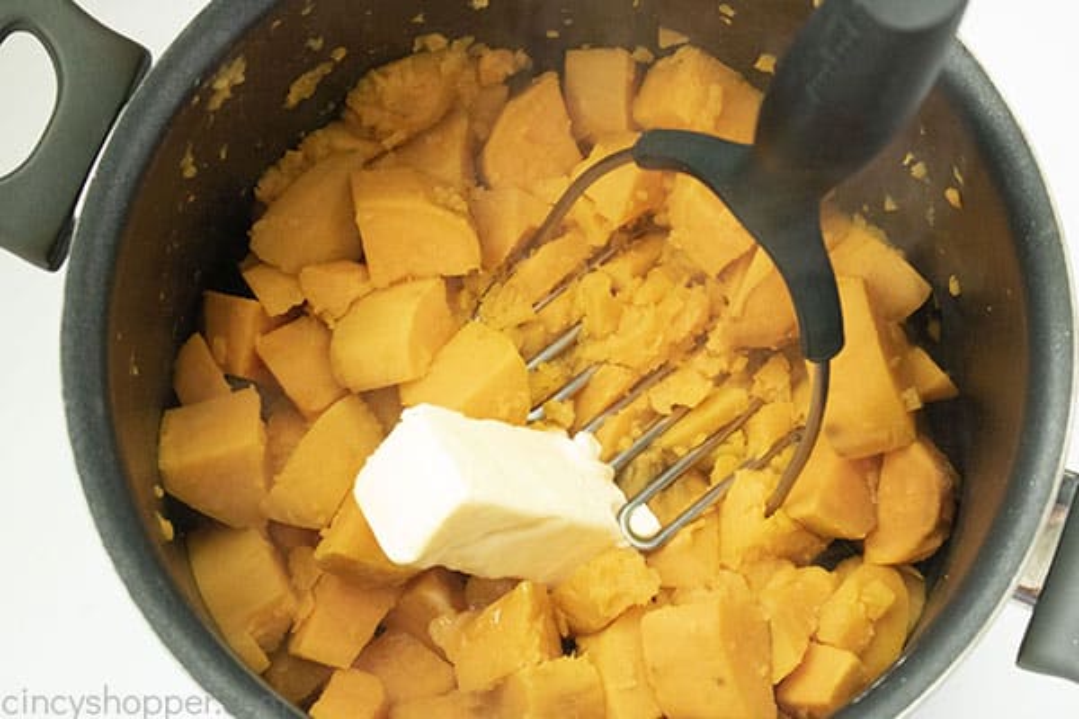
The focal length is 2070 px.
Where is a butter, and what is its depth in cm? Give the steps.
Position in the image: (491, 498)
Edges: (358, 477), (657, 523)
Size in the image = √((657 − 358)² + (523 − 477)²) = 303 px
Actual size ≈ 7.7 cm
Distance from the camera = focal length × actual size / size in the image = 2070 × 7.7 / 303 = 52.6 cm
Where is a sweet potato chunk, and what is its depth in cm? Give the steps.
Position in the image: (865, 383)
Edges: (856, 277), (869, 455)
Size in the image = √((869 − 856)² + (455 − 277)²) = 178 px
Actual size ≈ 4.9 cm
Distance from the camera = focal length × actual size / size in the image = 2070 × 4.9 / 178 = 57.0 cm
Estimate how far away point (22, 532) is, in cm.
63.5
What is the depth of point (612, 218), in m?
0.59
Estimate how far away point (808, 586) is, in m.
0.56
